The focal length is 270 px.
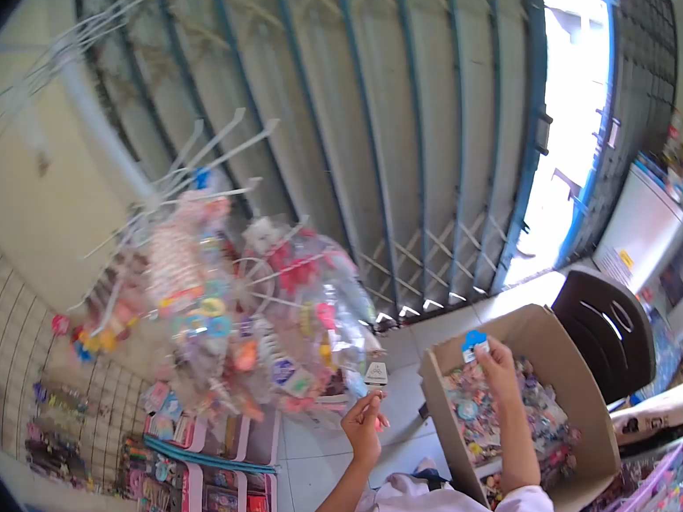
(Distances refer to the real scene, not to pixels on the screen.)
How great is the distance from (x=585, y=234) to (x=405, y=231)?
49.22 inches

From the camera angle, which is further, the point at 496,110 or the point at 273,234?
the point at 496,110

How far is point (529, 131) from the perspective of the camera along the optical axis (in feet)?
2.356

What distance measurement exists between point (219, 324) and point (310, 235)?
340 millimetres

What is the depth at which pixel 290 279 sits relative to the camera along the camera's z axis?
485 millimetres

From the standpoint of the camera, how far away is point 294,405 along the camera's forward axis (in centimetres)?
42.0

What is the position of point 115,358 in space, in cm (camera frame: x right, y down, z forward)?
(-75.4, 34.0, 61.9)

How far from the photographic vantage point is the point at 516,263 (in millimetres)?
1556

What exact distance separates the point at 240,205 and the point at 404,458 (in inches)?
47.41

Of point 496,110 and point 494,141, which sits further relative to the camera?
point 494,141

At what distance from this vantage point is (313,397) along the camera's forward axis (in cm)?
45.1

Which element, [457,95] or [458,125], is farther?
[458,125]

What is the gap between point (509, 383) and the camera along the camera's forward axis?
295mm

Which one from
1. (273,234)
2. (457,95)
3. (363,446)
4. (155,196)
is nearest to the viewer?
(155,196)

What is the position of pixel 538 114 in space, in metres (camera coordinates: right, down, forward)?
(0.678, -0.491, 0.661)

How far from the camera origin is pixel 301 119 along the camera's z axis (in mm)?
708

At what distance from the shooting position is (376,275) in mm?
1165

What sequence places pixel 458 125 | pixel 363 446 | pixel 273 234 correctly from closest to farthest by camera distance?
pixel 363 446
pixel 273 234
pixel 458 125

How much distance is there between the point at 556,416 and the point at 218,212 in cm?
93.3

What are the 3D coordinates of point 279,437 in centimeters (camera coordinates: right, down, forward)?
(-31.6, 89.8, 111.0)

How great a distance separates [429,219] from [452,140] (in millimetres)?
315

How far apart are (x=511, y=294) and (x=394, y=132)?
117.6 cm

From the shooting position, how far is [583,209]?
1021mm
